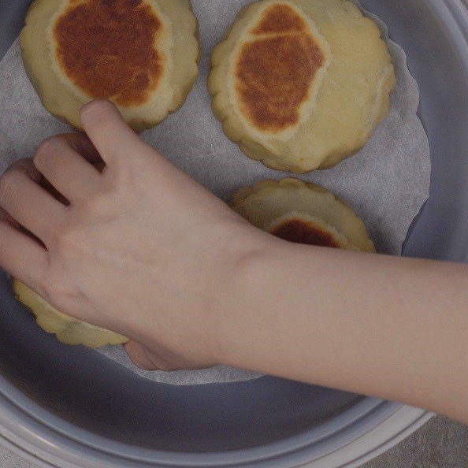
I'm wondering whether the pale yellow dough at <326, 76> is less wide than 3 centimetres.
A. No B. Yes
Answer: A.
